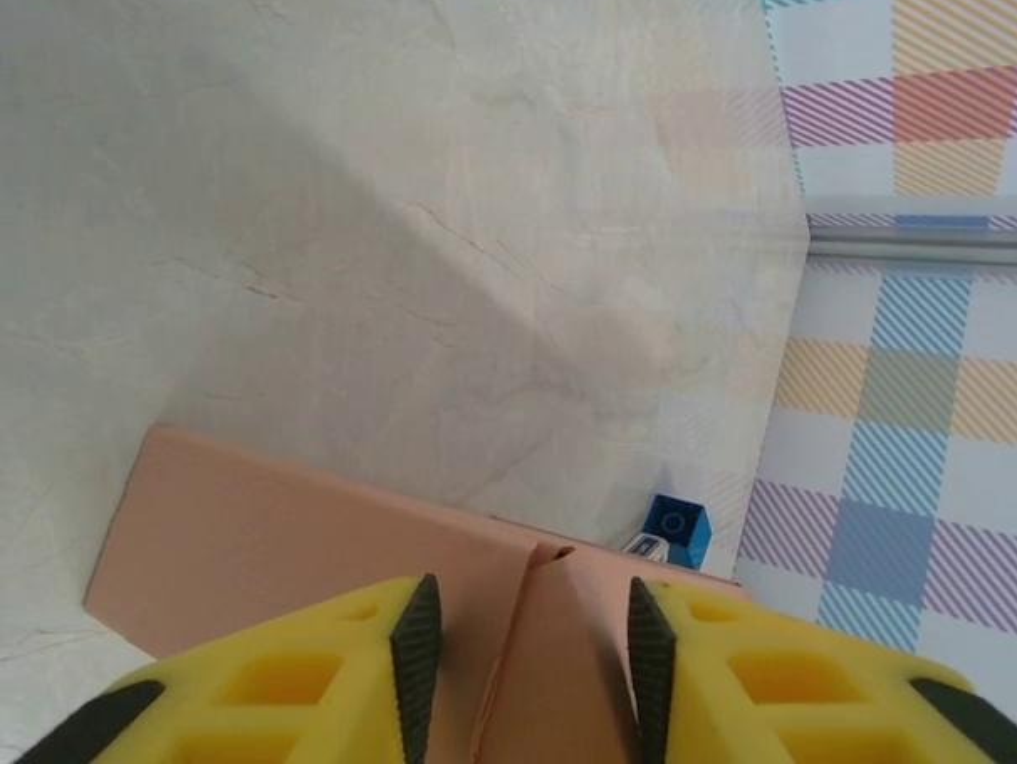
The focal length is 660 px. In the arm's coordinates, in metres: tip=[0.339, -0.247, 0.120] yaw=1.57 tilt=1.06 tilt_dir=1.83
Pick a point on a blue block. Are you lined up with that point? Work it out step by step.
Blue block: at (680, 521)
Spot straight below the gripper: (530, 611)
Gap right in the picture ≈ 0.304 m
Gap up in the picture ≈ -0.134 m (as if seen from straight overhead; perspective puts the point's pixel above the landing spot)
Picture right, in the arm's axes = (cos(yaw), sin(yaw)) = (cos(1.57), sin(1.57)) = (0.001, 1.000)
Picture up, in the arm's axes = (-sin(yaw), cos(yaw)) = (-1.000, 0.001)
Move = gap right × picture right + gap up × picture up = 0.304 × (0.001, 1.000) + (-0.134) × (-1.000, 0.001) = (0.134, 0.304) m
New position = tip + move = (0.339, -0.247) + (0.134, 0.304) = (0.473, 0.057) m
Length of the move = √(0.134² + 0.304²) = 0.332 m
Lined up (within 0.02 m)? 0.332 ≥ 0.02, so no
